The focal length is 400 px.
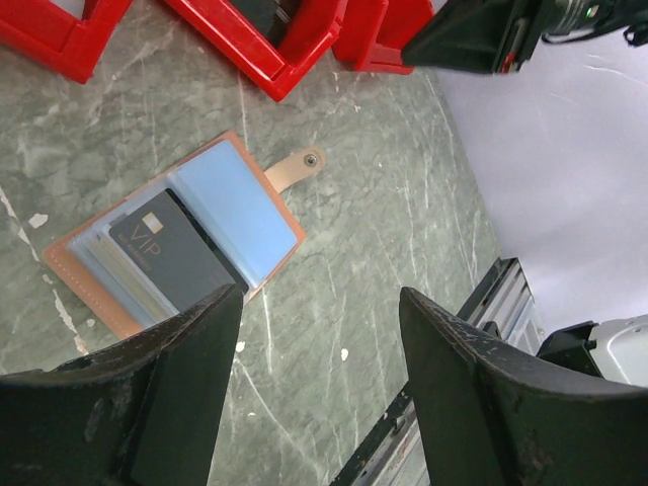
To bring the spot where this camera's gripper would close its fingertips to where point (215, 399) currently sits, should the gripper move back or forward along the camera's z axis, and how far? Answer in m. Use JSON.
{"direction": "back", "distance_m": 0.029}

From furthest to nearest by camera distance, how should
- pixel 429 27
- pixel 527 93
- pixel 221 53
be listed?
pixel 527 93, pixel 429 27, pixel 221 53

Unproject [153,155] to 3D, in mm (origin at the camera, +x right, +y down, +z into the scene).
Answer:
(-111, -59, 259)

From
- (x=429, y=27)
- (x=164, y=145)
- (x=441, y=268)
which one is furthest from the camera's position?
(x=441, y=268)

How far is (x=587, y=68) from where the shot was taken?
538 millimetres

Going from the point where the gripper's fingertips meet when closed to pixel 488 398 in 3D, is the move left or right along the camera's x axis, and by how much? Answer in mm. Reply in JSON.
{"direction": "right", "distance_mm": 29}

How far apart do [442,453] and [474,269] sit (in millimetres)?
510

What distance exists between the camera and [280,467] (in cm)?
27.8

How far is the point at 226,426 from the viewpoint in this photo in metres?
0.26

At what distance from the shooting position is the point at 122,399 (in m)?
0.07

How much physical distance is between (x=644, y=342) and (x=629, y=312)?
13.41 inches

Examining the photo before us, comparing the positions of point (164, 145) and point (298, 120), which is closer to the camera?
point (164, 145)

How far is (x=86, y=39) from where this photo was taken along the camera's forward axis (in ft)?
0.65

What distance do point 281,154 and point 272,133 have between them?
0.064 feet

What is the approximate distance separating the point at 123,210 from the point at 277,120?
0.569 feet

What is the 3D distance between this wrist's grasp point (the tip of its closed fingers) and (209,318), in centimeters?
5.0

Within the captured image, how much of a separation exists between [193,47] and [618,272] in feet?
2.20

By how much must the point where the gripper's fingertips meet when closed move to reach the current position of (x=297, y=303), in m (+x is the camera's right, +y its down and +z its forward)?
(-0.022, 0.028, 0.171)

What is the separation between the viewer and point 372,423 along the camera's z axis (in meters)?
0.35

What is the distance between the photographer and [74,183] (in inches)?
8.74

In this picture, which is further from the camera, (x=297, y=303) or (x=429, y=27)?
(x=429, y=27)

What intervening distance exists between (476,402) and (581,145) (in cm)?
63.5

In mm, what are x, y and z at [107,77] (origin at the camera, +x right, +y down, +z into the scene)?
(-136, -106, 248)

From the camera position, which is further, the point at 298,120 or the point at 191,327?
the point at 298,120

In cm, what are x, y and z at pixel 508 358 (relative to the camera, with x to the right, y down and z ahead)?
(3.8, 2.3, 8.1)

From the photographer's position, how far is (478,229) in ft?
2.00

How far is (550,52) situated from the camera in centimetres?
55.7
